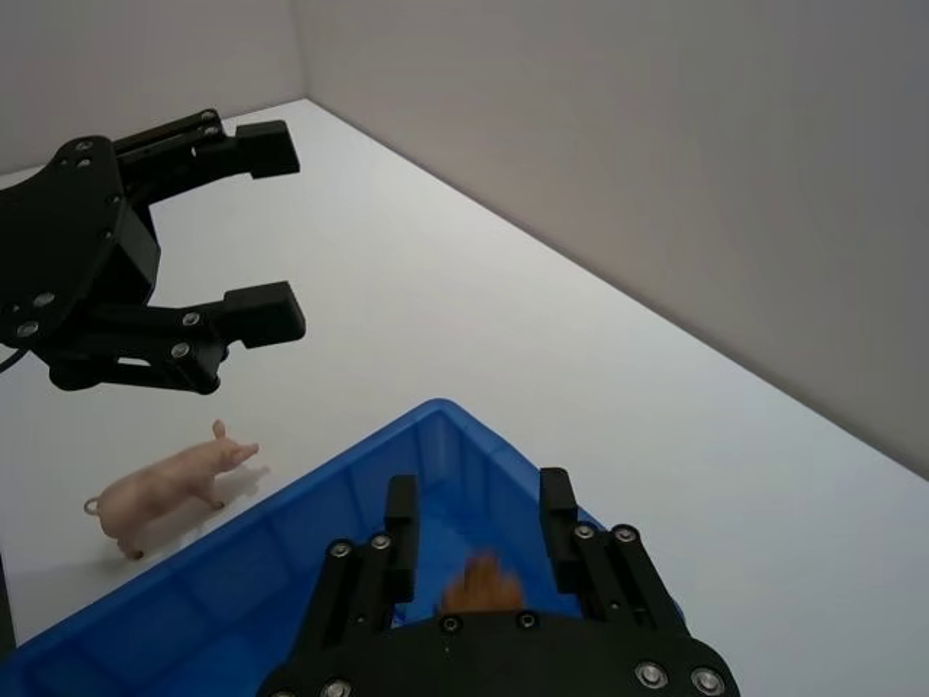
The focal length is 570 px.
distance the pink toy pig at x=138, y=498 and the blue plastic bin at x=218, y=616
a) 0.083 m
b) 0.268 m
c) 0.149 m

a

